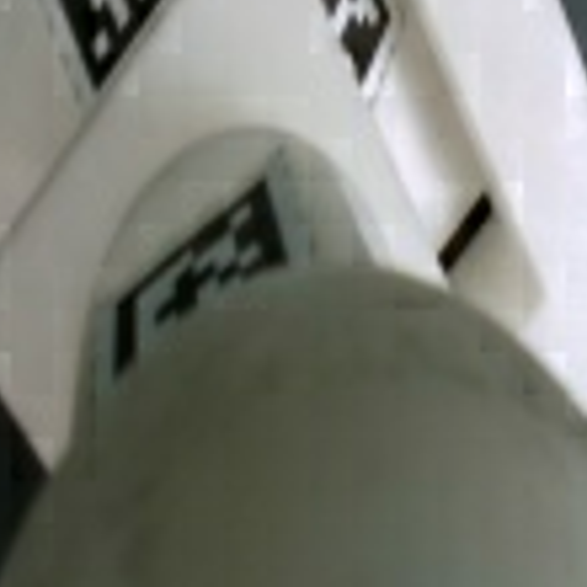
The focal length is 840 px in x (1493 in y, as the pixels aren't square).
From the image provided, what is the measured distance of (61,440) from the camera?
127 millimetres

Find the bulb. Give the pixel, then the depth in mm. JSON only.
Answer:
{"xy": [328, 536], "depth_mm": 50}

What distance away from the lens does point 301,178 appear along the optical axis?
10.5 centimetres

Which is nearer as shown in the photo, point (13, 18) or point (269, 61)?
point (269, 61)

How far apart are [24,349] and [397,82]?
0.085m

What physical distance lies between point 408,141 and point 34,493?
0.315ft

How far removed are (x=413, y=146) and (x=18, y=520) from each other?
0.334 ft

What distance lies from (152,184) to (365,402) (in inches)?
2.80

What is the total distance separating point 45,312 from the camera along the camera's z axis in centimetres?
12.3

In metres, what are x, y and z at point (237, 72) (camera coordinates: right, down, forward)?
(-0.008, -0.018, 0.120)

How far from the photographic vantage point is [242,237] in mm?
99

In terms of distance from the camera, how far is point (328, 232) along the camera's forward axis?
0.095m

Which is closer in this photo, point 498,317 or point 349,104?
point 349,104

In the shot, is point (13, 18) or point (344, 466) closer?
point (344, 466)

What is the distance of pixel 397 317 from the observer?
0.197 feet

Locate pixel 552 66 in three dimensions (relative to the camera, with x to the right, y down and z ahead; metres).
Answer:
(0.050, -0.025, 0.160)

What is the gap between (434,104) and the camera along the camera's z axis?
17.8cm

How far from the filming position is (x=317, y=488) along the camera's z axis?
0.051 metres
